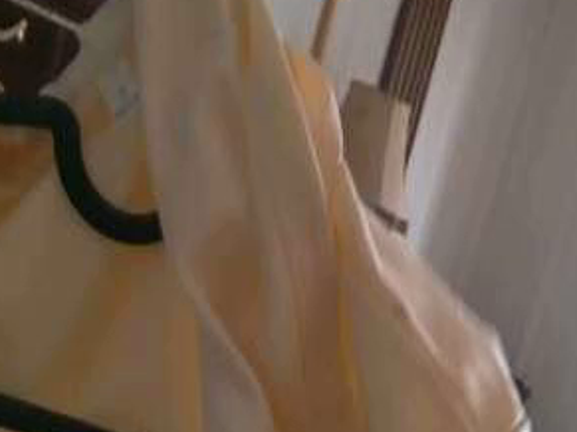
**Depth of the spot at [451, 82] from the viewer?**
~3005 millimeters

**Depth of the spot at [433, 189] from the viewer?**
~3103 millimeters

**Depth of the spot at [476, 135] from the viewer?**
~3255 millimeters

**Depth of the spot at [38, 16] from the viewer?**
~1669 millimeters

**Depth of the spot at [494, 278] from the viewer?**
~3439 millimeters

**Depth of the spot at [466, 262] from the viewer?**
~3478 millimeters

